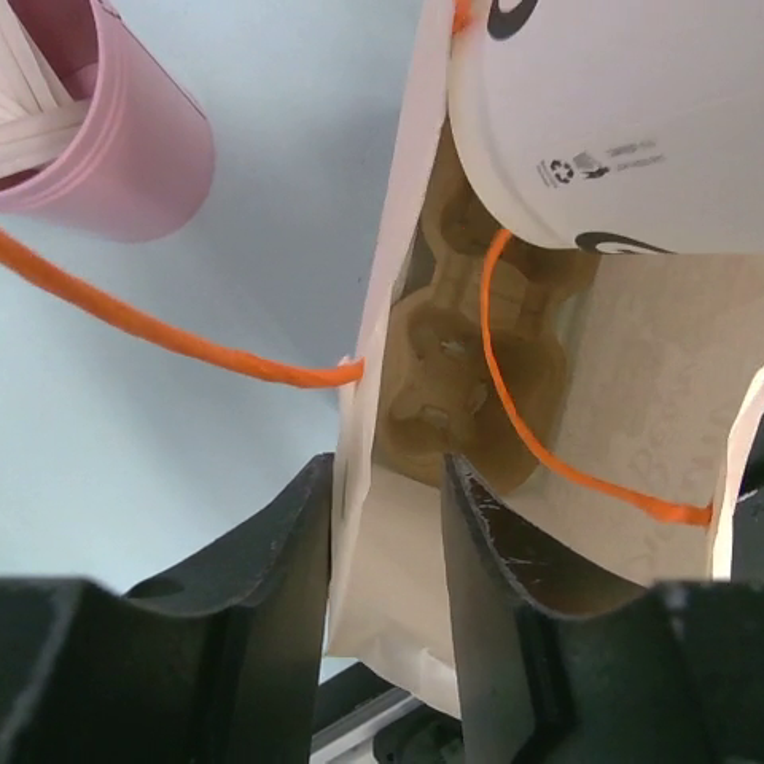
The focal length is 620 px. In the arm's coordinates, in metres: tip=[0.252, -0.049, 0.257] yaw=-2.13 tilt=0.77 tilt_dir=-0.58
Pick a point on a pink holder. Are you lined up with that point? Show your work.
Pink holder: pixel (131, 179)
Spot straight below the gripper: (387, 370)
Error right in the picture ≈ -0.117 m
Error up in the picture ≈ 0.096 m
Picture right, in the arm's axes = (cos(yaw), sin(yaw)) = (cos(-2.13), sin(-2.13)) = (-0.531, -0.848)
Picture up, in the arm's axes = (-sin(yaw), cos(yaw)) = (0.848, -0.531)
Move = error right × picture right + error up × picture up = -0.117 × (-0.531, -0.848) + 0.096 × (0.848, -0.531) = (0.144, 0.048) m
New position = tip + move = (0.252, -0.049) + (0.144, 0.048) = (0.396, -0.001) m
Length of the move = √(0.144² + 0.048²) = 0.152 m
Lined up (within 0.02 m)? 0.152 ≥ 0.02, so no
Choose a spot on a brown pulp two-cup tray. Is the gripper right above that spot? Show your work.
Brown pulp two-cup tray: pixel (440, 406)
Spot straight below the gripper: (387, 370)
Error right in the picture ≈ 0.030 m
Error up in the picture ≈ -0.022 m
Picture right, in the arm's axes = (cos(yaw), sin(yaw)) = (cos(-2.13), sin(-2.13)) = (-0.531, -0.848)
Picture up, in the arm's axes = (-sin(yaw), cos(yaw)) = (0.848, -0.531)
Move = error right × picture right + error up × picture up = 0.030 × (-0.531, -0.848) + (-0.022) × (0.848, -0.531) = (-0.035, -0.014) m
New position = tip + move = (0.252, -0.049) + (-0.035, -0.014) = (0.217, -0.063) m
Length of the move = √((-0.035)² + (-0.014)²) = 0.038 m
Lined up (within 0.02 m)? 0.038 ≥ 0.02, so no
